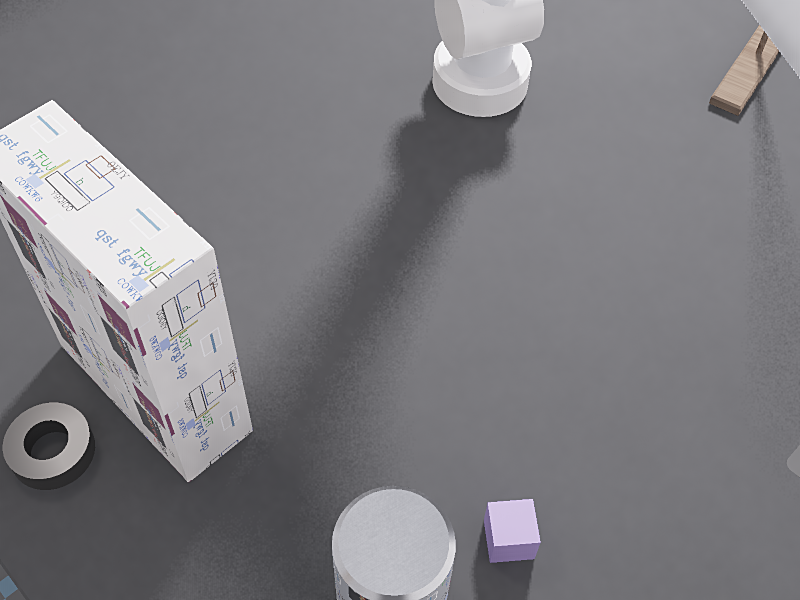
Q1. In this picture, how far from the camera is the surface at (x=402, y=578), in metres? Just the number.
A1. 0.598

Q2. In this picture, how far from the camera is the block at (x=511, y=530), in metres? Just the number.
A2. 0.699

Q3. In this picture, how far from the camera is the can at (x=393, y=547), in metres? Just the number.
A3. 0.609

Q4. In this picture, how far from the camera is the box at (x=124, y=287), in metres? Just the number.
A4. 0.567

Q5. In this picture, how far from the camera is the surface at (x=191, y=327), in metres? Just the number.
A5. 0.619

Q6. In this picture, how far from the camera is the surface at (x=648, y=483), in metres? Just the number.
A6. 0.754

